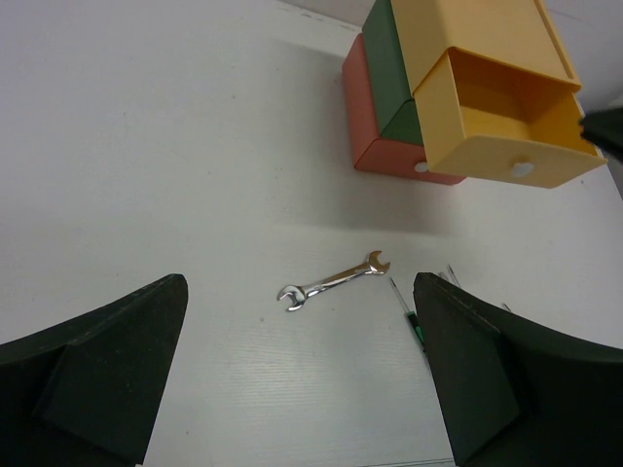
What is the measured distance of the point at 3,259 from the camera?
0.342 m

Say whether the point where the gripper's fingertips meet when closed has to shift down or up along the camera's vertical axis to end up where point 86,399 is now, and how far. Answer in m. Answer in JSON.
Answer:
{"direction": "down", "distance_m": 0.020}

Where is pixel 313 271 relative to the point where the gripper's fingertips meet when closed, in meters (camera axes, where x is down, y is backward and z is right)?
(0.023, -0.299, 0.006)

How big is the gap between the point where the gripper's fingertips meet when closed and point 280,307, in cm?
27.6

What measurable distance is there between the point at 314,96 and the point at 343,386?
15.87 inches

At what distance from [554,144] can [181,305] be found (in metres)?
0.464

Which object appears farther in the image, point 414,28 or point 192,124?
point 192,124

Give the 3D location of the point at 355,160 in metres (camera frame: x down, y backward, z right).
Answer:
(-0.109, -0.528, 0.058)

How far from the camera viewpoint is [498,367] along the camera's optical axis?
8.3 centimetres

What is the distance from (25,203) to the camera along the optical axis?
367 mm

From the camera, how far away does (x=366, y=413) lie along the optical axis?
1.325 ft

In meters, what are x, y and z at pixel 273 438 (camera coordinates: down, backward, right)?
(0.192, -0.363, -0.039)

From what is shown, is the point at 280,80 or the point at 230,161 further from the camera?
the point at 280,80

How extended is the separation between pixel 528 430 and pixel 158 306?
10.6cm

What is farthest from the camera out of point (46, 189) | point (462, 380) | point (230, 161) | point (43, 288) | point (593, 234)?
point (593, 234)

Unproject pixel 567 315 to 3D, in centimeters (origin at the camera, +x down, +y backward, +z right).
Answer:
(11.6, -56.8, 38.2)

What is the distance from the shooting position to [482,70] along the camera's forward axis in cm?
47.2

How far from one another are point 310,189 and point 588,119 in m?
0.298

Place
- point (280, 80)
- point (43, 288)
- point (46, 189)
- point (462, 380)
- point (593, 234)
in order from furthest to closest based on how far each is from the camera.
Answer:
1. point (593, 234)
2. point (280, 80)
3. point (46, 189)
4. point (43, 288)
5. point (462, 380)

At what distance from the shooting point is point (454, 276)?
20.51 inches

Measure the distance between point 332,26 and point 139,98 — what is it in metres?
0.363

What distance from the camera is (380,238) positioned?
50.3 cm

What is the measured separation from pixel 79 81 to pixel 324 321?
39.9 cm

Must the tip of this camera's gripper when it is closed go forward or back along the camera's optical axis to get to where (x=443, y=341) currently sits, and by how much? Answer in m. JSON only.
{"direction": "back", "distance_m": 0.031}

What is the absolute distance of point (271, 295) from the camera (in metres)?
0.419

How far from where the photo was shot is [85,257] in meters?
0.367

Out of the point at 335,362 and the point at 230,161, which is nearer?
the point at 335,362
